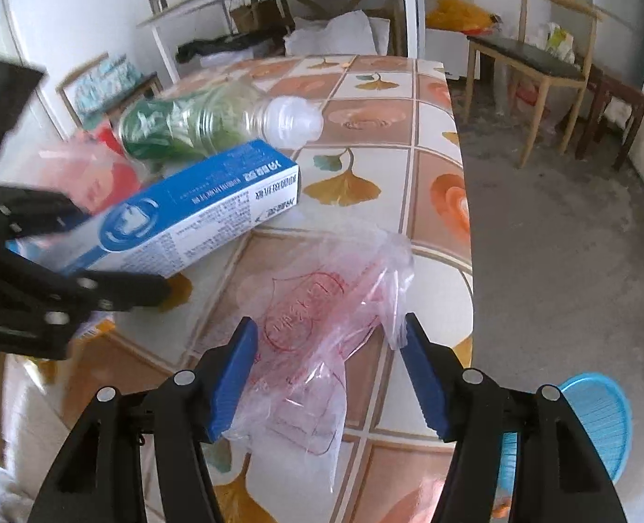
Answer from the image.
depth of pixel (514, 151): 90.7cm
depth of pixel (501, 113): 107.9cm
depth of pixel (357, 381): 11.6cm
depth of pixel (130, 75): 104.0cm
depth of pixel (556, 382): 45.2cm
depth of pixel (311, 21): 111.6cm
